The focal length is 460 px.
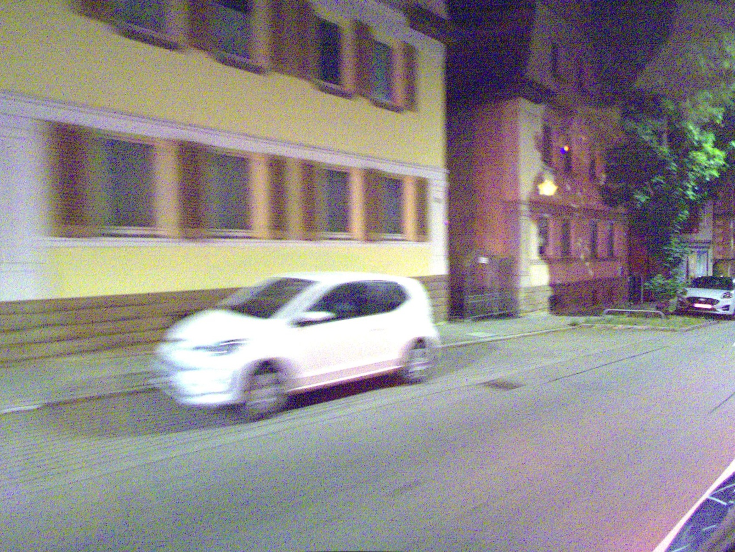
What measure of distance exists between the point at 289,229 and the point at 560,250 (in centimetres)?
1150

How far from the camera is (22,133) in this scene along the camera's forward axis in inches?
238

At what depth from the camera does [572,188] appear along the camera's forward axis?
1688cm

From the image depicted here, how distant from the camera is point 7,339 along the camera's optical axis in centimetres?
596

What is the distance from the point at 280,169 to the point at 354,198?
2082 millimetres

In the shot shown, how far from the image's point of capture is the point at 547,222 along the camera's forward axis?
16.0 meters

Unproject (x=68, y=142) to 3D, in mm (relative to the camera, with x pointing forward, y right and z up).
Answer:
(6340, -4242, 1818)

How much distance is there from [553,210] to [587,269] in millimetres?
3487

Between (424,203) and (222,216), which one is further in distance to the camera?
(424,203)

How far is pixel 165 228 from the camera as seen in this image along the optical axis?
746 centimetres

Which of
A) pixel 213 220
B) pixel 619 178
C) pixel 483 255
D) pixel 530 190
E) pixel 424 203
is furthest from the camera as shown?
pixel 619 178

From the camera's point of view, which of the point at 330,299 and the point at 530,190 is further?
the point at 530,190

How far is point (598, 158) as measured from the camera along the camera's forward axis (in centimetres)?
1860

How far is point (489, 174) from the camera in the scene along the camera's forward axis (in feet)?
50.3

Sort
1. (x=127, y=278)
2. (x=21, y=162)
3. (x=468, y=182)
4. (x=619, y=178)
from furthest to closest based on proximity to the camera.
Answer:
(x=619, y=178) → (x=468, y=182) → (x=127, y=278) → (x=21, y=162)

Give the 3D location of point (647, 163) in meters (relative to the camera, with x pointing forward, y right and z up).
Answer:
(13.62, 8.25, 3.20)

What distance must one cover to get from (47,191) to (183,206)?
6.07ft

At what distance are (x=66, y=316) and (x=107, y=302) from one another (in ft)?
1.79

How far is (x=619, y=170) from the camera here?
1733 cm

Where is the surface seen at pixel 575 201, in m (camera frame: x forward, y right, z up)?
(17.09, 7.70, 2.67)

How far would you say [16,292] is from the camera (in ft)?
19.7

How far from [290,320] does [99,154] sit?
14.2ft
